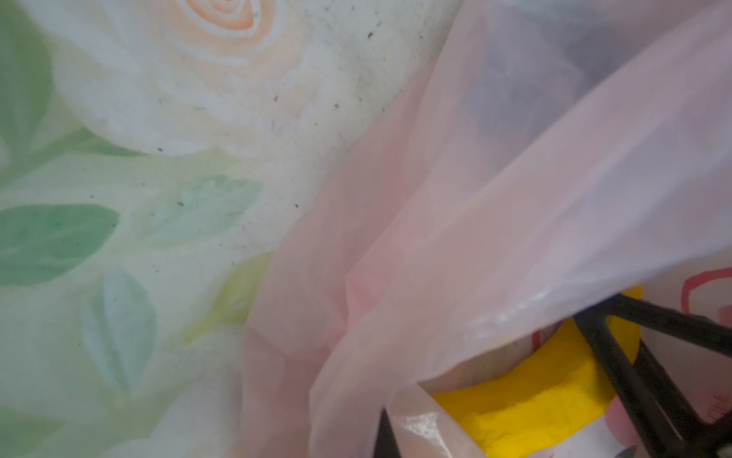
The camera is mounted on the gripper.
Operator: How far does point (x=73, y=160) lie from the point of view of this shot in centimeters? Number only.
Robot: 9.2
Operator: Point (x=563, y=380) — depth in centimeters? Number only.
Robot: 13.7
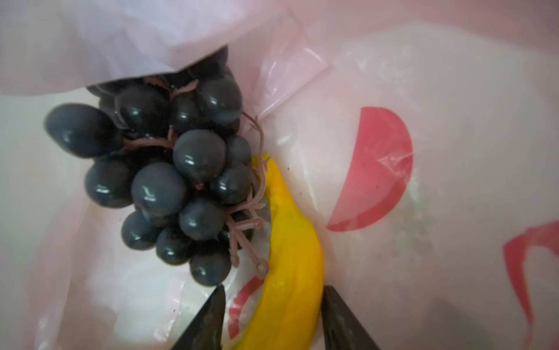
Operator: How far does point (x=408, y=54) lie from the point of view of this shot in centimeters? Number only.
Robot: 9.8
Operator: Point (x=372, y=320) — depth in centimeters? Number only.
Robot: 9.5
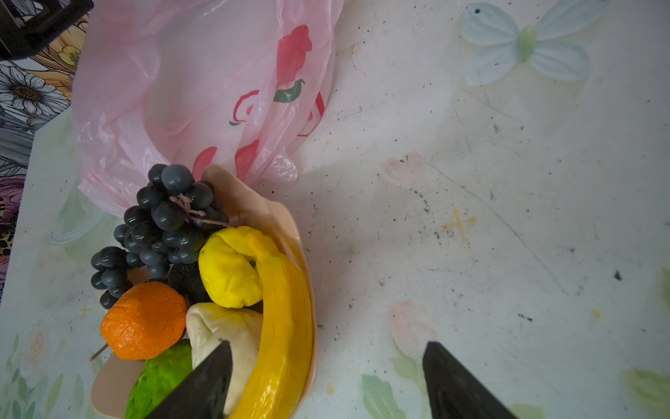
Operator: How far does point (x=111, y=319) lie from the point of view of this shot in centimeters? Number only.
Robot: 16.6
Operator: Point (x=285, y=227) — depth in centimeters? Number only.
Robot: 18.6
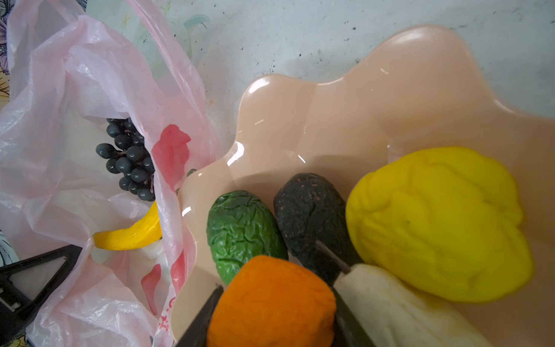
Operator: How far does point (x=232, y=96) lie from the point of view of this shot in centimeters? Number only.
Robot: 24.4
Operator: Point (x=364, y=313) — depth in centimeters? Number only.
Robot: 8.6
